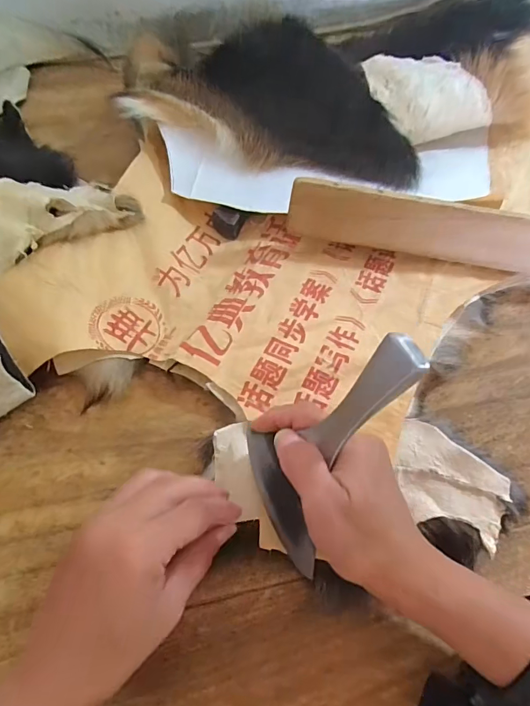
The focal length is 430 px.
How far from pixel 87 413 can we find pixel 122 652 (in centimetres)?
16.5

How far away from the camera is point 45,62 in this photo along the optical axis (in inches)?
18.68

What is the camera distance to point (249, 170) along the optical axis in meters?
0.398

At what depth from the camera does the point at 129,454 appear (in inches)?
11.87

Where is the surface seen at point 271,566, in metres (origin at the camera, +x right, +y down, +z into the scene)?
(0.004, 0.138, 0.275)

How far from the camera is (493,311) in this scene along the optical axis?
363 mm

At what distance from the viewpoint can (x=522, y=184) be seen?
0.414 meters

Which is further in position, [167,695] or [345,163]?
[345,163]

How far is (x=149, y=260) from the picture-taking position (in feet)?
1.160

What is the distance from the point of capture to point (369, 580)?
0.213m

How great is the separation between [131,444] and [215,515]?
10.0cm

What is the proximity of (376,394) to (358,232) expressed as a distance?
0.616ft

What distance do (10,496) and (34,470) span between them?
0.067 ft

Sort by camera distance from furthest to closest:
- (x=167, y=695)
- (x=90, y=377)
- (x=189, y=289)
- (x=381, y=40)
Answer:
(x=381, y=40) → (x=189, y=289) → (x=90, y=377) → (x=167, y=695)

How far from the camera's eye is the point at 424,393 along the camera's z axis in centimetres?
32.8

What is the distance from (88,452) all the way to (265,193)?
269mm

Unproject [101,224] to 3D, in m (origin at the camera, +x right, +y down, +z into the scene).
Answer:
(-0.130, -0.102, 0.341)

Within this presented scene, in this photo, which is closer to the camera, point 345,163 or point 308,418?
point 308,418

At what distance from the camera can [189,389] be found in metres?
0.324

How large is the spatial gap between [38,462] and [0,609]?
89 mm

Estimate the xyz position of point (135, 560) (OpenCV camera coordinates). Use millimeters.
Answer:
(-59, 95, 196)

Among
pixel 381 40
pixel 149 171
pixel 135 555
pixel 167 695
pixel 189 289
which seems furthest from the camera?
pixel 381 40
